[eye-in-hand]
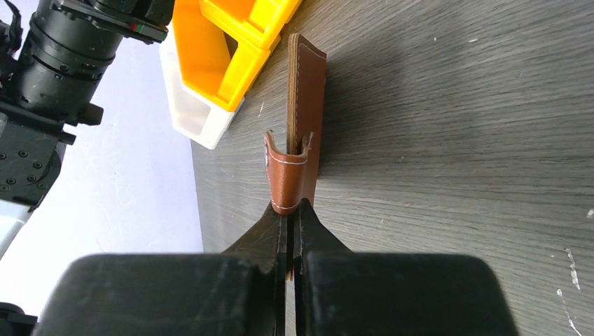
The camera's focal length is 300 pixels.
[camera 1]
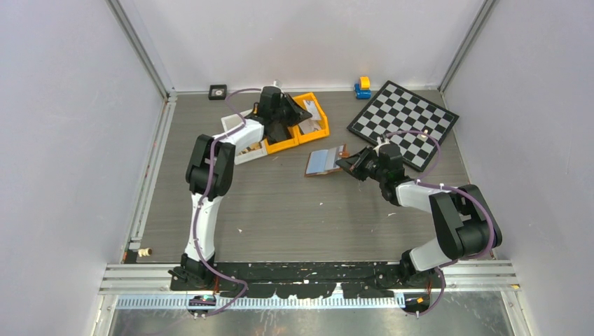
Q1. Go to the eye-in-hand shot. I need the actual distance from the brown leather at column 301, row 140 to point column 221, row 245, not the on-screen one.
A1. 51.7 cm

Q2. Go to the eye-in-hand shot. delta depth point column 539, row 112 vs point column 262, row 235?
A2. 3.5 cm

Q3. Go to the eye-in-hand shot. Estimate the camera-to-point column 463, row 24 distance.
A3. 15.2 cm

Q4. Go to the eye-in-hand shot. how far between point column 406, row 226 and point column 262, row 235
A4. 13.4 cm

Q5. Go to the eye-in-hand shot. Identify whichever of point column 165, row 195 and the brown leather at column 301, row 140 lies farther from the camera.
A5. point column 165, row 195

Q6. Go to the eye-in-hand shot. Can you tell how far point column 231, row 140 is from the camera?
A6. 46.7 cm

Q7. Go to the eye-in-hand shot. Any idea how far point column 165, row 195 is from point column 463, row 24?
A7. 76.5 cm

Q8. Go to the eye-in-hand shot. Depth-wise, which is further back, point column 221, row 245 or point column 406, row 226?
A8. point column 221, row 245

